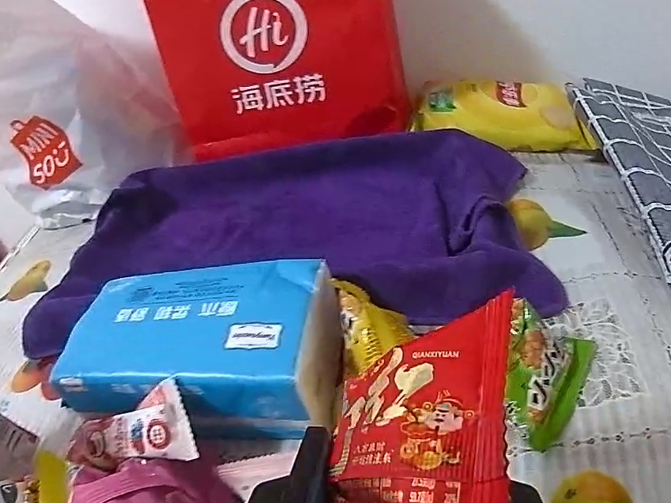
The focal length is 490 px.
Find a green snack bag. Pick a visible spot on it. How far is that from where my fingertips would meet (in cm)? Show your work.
Where the fingertips would meet: pixel (400, 453), depth ≈ 12.9 cm
Green snack bag: pixel (544, 381), depth ≈ 22.2 cm
Forward = object depth - fingertip depth = 22.2 - 12.9 = 9.3 cm
Right of the fingertips ≈ 6.9 cm
Down from the fingertips ≈ -0.7 cm
Distance = sqrt(forward^2 + right^2 + down^2) = sqrt(9.3^2 + 6.9^2 + (-0.7)^2) = 11.6 cm
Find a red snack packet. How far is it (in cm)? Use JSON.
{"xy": [426, 422], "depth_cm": 8.7}
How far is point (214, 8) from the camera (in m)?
0.35
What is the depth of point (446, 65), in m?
0.50
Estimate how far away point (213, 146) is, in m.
0.46
